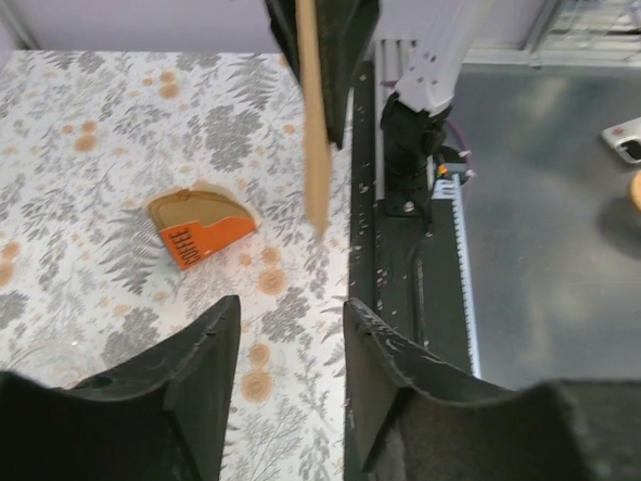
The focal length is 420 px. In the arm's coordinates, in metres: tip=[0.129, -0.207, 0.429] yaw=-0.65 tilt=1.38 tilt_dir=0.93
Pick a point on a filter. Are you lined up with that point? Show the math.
Filter: at (202, 212)
Going straight down, the gripper lands at: (310, 437)
Gap right in the image ≈ -0.137 m
Gap up in the image ≈ 0.260 m
Image right, in the arm's axes = (cos(yaw), sin(yaw)) = (cos(-0.65), sin(-0.65)) = (0.796, -0.605)
Image up, in the arm's axes = (-sin(yaw), cos(yaw)) = (0.605, 0.796)
Move = gap right × image right + gap up × image up = -0.137 × (0.796, -0.605) + 0.260 × (0.605, 0.796) = (0.048, 0.290) m
Goal = tip + move = (0.129, -0.207) + (0.048, 0.290) = (0.177, 0.083) m
Length of the move = √(0.048² + 0.290²) = 0.294 m
Lined up (within 0.02 m)? 0.294 ≥ 0.02, so no
